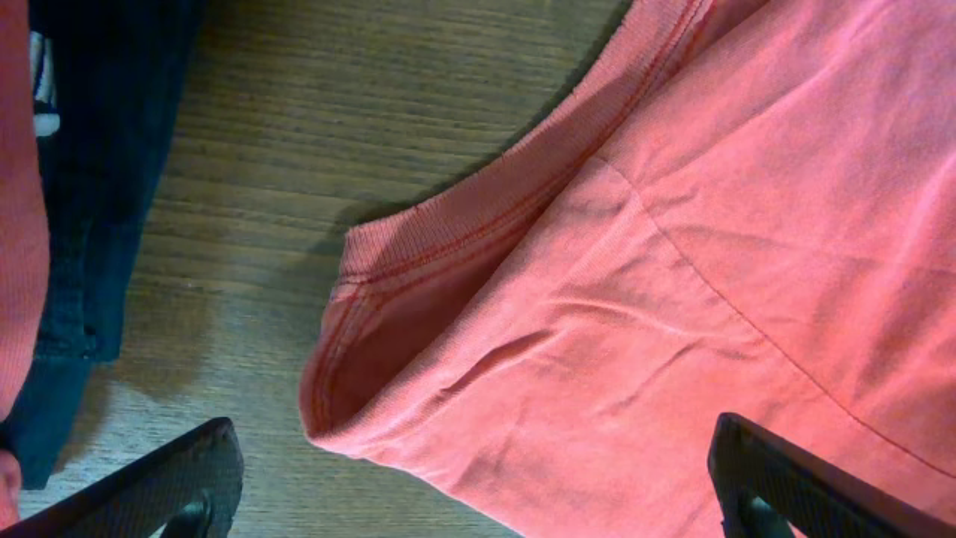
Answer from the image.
left-right and up-down from the tool axis to the T-shirt at 684,268 (centimetres): 7.1 to the right / 0.0 up
the dark garment at 121,39 forward separation from the jaw tips along the gripper's pointing direction (centimetres): 5.2
fingertips to the red fabric at 24,247 along approach axis (centimetres): 2.2
sideways offset of the dark garment at 121,39 from fingertips (centimetres): 8.2 to the left
gripper lateral delta to the red fabric at 24,247 (centimetres): 9.5 to the left
forward reach from the fingertips to the T-shirt at 684,268 (centimetres): 7.8
